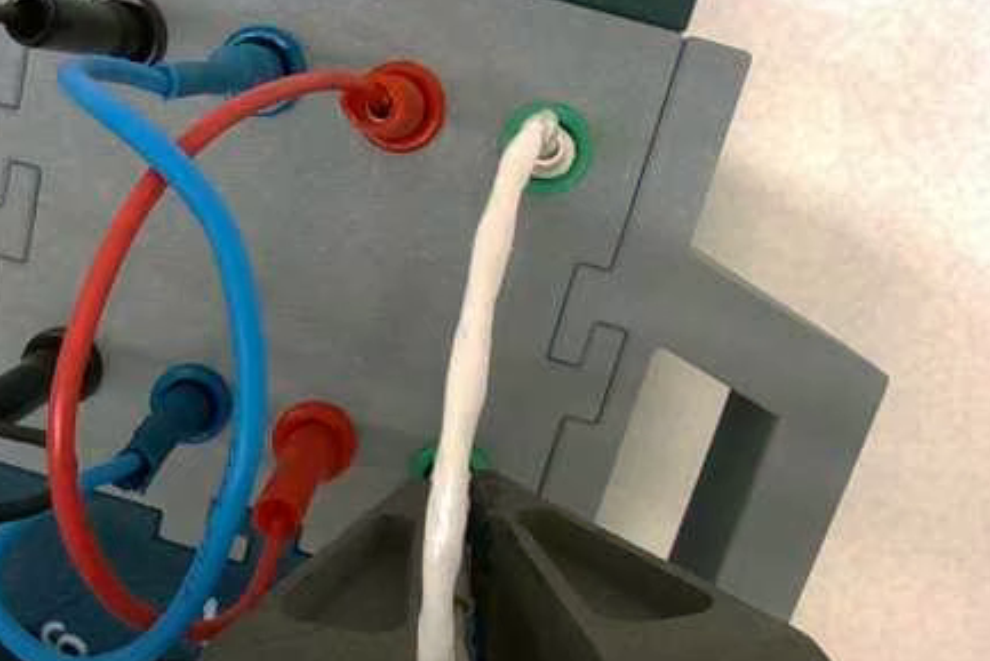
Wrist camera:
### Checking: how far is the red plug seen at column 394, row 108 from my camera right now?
~144 millimetres.

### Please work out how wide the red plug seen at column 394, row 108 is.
~14 millimetres.

